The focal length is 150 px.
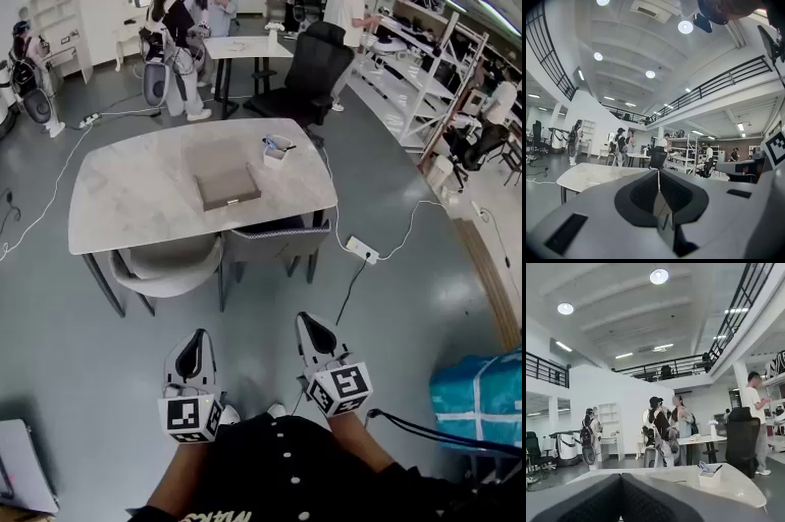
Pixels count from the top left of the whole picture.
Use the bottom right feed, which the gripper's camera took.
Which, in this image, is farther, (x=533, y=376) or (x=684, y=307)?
(x=684, y=307)

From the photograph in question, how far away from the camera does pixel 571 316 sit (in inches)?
211.78

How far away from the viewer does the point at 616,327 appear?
681.0 cm

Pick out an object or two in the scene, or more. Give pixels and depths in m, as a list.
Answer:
- small white holder [707, 471]: 0.772 m
- table [737, 487]: 0.678 m

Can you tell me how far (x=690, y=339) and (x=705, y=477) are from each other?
8.29 meters

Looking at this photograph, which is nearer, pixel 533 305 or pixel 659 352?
pixel 533 305

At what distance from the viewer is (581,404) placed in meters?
4.88

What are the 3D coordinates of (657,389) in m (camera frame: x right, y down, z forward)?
(0.067, -0.096, 4.805)

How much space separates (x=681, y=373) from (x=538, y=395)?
18.589 ft

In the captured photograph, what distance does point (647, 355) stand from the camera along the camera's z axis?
30.545 ft

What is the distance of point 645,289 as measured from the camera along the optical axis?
508.0 cm

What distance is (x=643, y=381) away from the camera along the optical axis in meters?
4.87

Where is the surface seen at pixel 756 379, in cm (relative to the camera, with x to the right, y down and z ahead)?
(179.5, -23.9, 248.0)

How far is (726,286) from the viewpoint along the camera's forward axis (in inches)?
187.14

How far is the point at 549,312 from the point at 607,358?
479.1 cm

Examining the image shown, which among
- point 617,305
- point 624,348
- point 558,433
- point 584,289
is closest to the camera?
point 558,433

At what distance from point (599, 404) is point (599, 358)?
4.37 metres

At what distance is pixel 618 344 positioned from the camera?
26.663 ft
